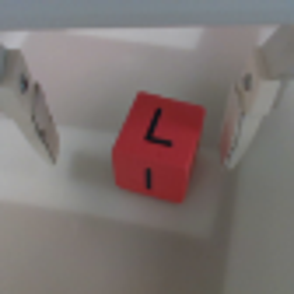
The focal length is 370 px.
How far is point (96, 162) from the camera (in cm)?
19.2
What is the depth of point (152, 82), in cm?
21.6
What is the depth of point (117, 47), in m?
0.230
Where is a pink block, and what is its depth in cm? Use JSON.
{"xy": [159, 145], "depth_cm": 15.8}
